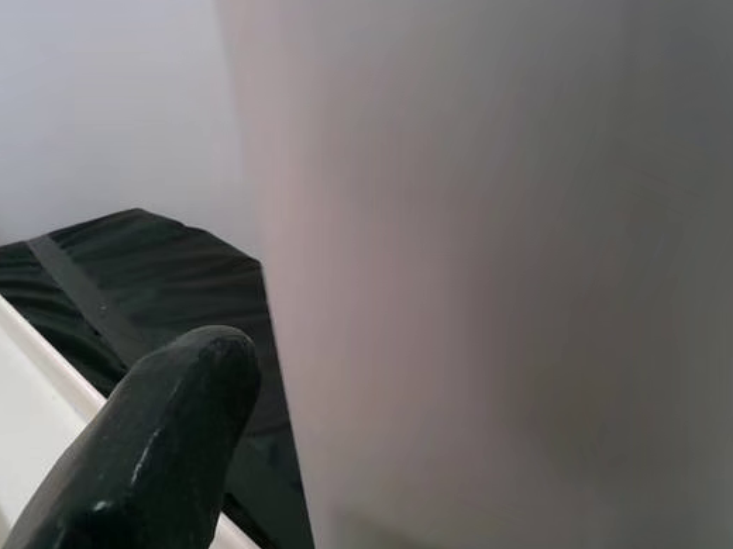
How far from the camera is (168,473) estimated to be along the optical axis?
0.063m

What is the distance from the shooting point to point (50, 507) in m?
0.057

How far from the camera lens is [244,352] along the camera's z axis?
3.44 inches

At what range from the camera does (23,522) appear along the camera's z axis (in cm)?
5.7

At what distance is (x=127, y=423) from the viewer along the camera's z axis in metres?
0.065

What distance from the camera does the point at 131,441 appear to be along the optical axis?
6.2 cm
